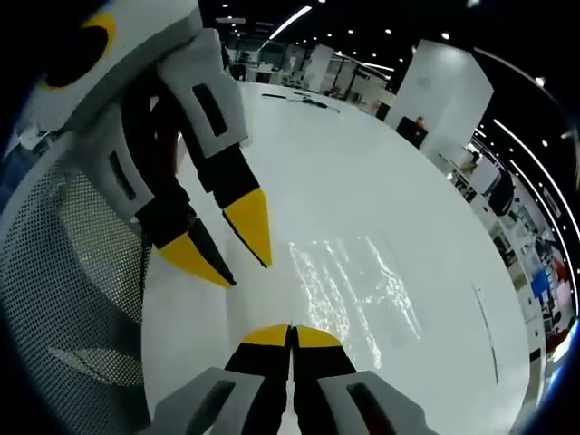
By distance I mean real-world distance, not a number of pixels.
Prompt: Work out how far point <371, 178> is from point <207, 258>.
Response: 0.415 meters

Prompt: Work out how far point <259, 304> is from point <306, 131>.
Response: 0.484 meters

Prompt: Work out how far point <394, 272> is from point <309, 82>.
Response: 4.720 meters

